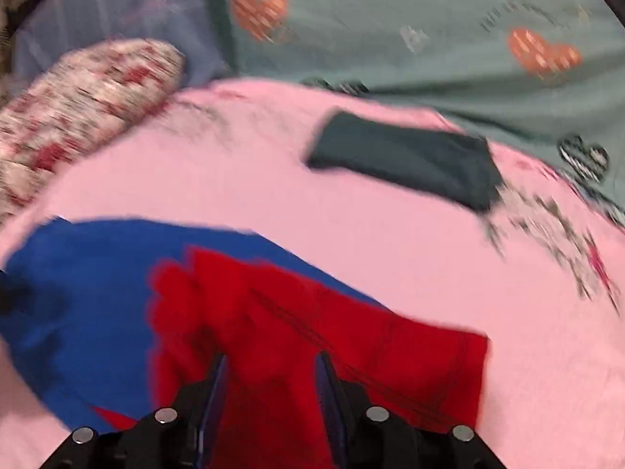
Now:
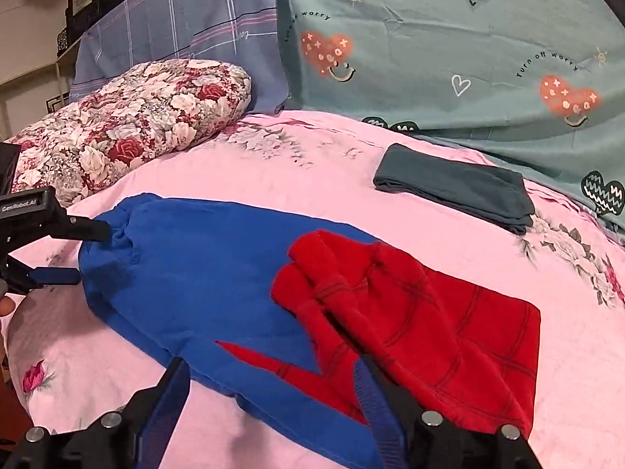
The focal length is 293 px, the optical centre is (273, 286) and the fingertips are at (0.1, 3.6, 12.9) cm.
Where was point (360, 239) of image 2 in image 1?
[249, 256]
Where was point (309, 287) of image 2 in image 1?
[177, 331]
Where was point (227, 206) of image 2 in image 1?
[127, 224]
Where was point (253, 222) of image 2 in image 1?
[149, 241]
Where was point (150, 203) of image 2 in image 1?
[54, 234]
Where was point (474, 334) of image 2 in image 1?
[388, 379]
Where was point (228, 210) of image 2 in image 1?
[127, 228]
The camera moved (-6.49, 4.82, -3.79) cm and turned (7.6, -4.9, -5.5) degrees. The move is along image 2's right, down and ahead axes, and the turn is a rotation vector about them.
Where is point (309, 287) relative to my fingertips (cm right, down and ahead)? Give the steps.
Match in image 1: (177, 331)
Lens distortion: small
With the camera's turn undone = (177, 331) rotated by (-7.6, 4.9, 5.5) degrees = (196, 362)
Shift in x = 196 - 309 = -113 px
Pixels from centre = 196 - 273 = -77 px
Depth = (focal length × move right - pixels from centre × move ahead) / shift = (293 × (-6.49) - (-77) × (-3.79)) / (-113) = (-1901.57 - 291.83) / (-113) = -2193.4 / (-113) = 19.4 cm
Right of the camera = (x - centre x) × depth / focal length = (309 - 273) × 19.4 / 293 = 2.4 cm
Down from the camera = (y - centre y) × depth / focal length = (287 - 286) × 19.4 / 293 = 0.1 cm
From the fingertips = (right, down, depth) - fingertips = (2.4, 0.1, 19.4) - (0.1, 3.6, 12.9) = (2.3, -3.5, 6.5) cm
Would the fingertips close on that exact spot? no
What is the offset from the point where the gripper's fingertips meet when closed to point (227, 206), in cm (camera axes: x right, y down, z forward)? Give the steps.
Match in image 1: (127, 224)
Lens distortion: too large to triangulate
Estimated depth ≈ 30.8 cm
Right of the camera ≈ -5.0 cm
Down from the camera ≈ -8.6 cm
From the fingertips = (right, down, depth) - fingertips = (-5.0, -8.6, 30.8) - (0.1, 3.6, 12.9) = (-5.1, -12.2, 17.9) cm
Would the fingertips close on that exact spot? no
